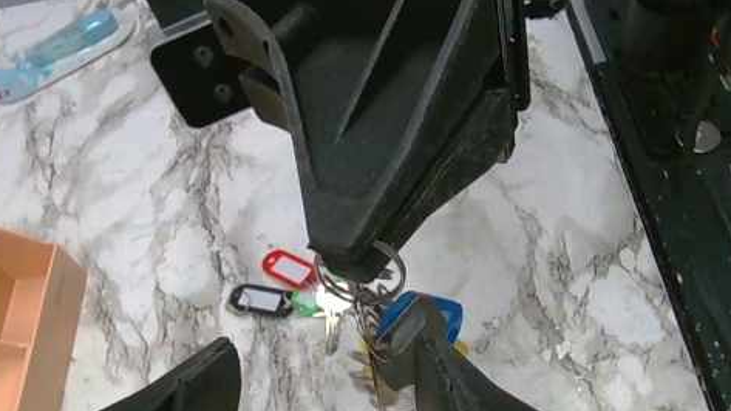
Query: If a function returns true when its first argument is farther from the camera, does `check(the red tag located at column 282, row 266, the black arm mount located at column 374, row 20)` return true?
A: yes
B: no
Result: A: yes
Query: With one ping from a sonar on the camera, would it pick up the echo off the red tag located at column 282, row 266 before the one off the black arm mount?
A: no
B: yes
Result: A: no
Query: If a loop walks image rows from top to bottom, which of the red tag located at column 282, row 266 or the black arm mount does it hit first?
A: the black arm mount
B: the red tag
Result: A: the black arm mount
